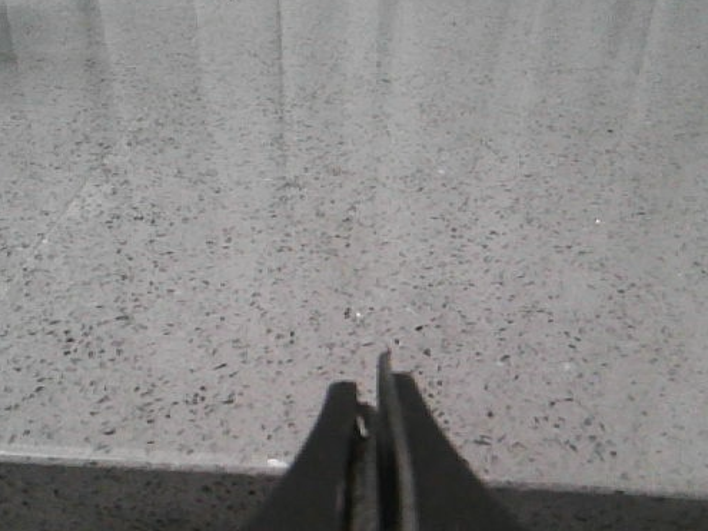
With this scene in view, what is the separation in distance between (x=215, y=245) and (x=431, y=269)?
79 mm

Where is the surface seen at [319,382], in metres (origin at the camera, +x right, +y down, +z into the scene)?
(-0.010, 0.033, 0.202)

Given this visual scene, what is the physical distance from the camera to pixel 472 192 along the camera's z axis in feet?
0.97

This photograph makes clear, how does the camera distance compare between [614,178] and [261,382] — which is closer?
[261,382]

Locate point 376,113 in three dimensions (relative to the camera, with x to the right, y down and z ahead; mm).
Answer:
(12, -78, 361)

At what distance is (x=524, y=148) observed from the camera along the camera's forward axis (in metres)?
0.33

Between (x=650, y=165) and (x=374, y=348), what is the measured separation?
186 mm

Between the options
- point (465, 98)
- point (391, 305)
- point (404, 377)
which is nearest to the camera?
point (404, 377)

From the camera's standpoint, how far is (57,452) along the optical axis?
7.08 inches

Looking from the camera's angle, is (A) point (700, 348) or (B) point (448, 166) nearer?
(A) point (700, 348)

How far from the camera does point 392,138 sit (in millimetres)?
339

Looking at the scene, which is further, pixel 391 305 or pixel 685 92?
pixel 685 92

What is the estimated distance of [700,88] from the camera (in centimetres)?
41.0

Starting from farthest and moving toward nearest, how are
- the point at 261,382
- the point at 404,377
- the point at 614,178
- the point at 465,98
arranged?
the point at 465,98, the point at 614,178, the point at 261,382, the point at 404,377

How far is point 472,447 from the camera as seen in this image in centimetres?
18.6

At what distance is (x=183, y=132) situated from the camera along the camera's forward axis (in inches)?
13.16

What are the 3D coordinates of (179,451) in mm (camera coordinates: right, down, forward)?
(-44, 47, 181)

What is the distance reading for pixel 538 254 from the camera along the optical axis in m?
0.26

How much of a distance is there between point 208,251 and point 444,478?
0.604 feet

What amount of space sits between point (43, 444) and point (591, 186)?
23.4cm

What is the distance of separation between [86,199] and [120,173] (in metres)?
0.02

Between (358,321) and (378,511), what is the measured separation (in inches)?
4.87

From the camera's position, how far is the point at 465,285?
242 millimetres
